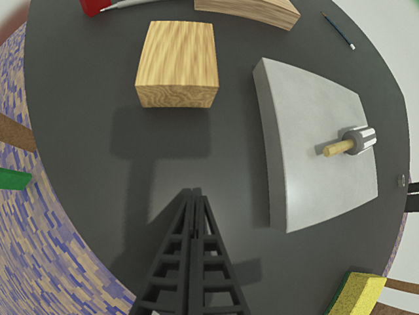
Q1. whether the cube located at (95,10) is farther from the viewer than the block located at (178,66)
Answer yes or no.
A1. Yes

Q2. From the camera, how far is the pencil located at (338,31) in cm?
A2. 23.8 cm

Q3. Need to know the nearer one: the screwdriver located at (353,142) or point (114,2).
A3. The screwdriver located at (353,142)

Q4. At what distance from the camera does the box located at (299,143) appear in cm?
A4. 10.6 cm

